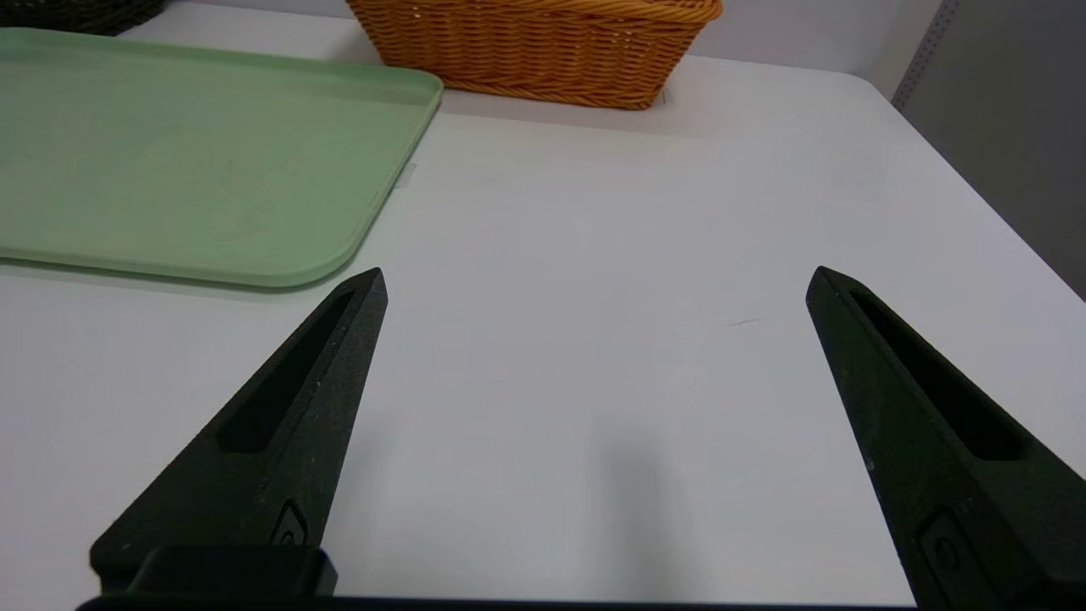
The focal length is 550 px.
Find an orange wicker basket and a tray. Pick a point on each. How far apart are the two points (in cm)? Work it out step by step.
Orange wicker basket: at (579, 52), depth ≈ 41.4 cm
Tray: at (201, 164), depth ≈ 33.7 cm
Offset in the image plane ≈ 25.9 cm
Depth offset = 41.4 - 33.7 = 7.7 cm
Distance = sqrt(offset in the image plane^2 + depth offset^2) = sqrt(25.9^2 + 7.7^2) = 27.0 cm
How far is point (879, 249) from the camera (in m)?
0.331
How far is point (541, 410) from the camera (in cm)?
22.2
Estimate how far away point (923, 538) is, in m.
0.078
